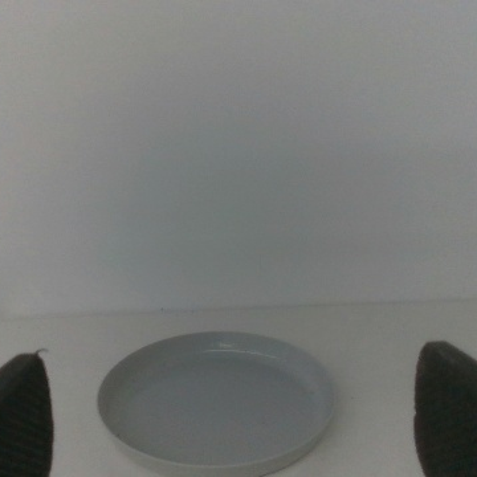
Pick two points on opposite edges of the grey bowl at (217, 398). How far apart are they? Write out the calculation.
Actual size ≈ 18.1 cm
Opposite edges: (98, 404), (333, 404)
Size in pixels = 333 - 98 = 235 px
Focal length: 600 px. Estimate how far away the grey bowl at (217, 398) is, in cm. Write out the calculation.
Distance = focal length × actual size / size in pixels = 600 × 18.1 / 235 = 46.2 cm
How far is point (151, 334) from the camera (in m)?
0.603
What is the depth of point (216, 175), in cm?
60.6
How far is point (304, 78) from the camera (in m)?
0.578
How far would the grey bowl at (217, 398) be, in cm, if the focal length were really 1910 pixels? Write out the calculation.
Distance = focal length × actual size / size in pixels = 1910 × 18.1 / 235 = 147.1 cm
